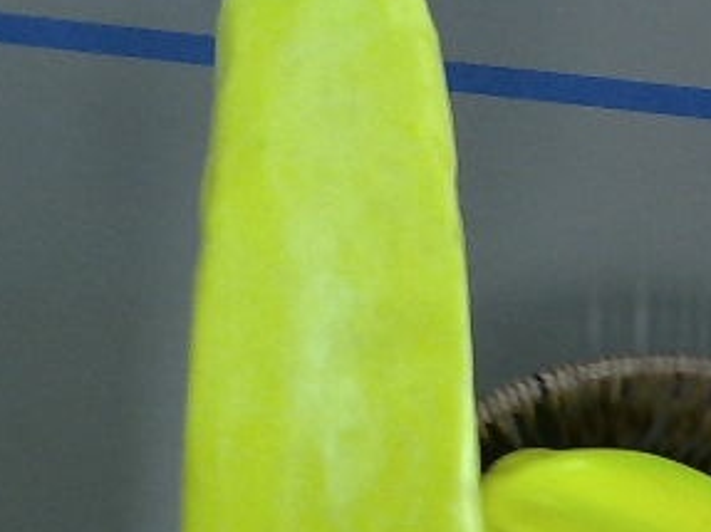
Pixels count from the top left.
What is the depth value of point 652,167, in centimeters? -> About 39.2 cm
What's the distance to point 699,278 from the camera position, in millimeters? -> About 393 mm
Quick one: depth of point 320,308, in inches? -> About 5.4 in
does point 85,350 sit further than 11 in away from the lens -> Yes
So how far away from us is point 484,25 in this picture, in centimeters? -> About 38.8 cm
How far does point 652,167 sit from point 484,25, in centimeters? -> About 7.3 cm
